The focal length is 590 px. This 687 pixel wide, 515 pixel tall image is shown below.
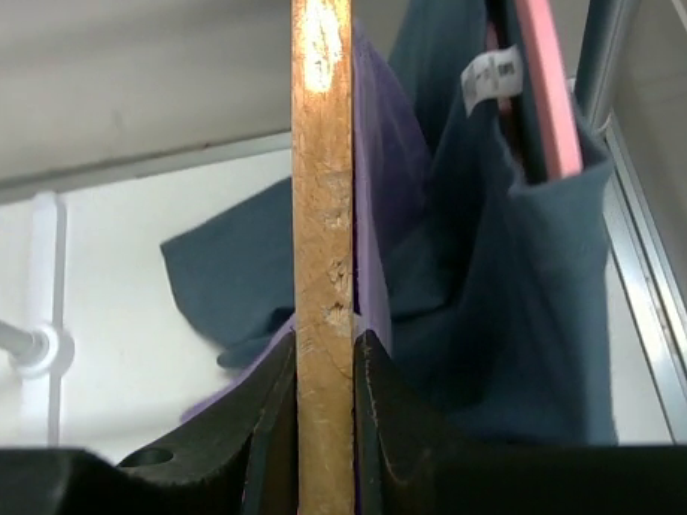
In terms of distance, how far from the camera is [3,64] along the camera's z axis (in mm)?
584

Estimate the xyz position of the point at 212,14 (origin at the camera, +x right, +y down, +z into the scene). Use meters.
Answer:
(-0.123, -0.230, 0.559)

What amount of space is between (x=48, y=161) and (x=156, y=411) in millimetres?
351

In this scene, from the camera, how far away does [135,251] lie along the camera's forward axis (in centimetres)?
65.4

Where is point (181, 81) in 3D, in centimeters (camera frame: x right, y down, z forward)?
(-17.3, -18.8, 63.2)

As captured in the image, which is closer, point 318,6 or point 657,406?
point 318,6

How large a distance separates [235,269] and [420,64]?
0.949ft

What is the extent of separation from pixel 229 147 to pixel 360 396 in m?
0.634

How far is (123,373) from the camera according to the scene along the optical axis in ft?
1.970

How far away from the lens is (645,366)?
20.91 inches

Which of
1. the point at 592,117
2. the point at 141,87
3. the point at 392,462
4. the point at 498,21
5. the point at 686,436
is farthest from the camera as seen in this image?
the point at 141,87

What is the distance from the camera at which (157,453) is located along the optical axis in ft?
0.244

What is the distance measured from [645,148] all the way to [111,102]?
563 mm

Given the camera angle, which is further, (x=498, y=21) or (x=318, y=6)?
(x=498, y=21)

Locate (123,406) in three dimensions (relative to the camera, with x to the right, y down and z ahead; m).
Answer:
(-0.219, 0.149, 0.587)

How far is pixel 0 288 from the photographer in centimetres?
66.2

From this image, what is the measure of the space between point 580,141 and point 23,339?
21.78 inches

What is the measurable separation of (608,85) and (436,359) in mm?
294

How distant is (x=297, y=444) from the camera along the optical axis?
0.368ft

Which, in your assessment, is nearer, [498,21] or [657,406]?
[498,21]

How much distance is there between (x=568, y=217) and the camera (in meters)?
0.183

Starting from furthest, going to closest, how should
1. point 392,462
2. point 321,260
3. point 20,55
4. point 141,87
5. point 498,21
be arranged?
point 141,87
point 20,55
point 498,21
point 321,260
point 392,462

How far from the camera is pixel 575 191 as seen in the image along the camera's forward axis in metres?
0.183
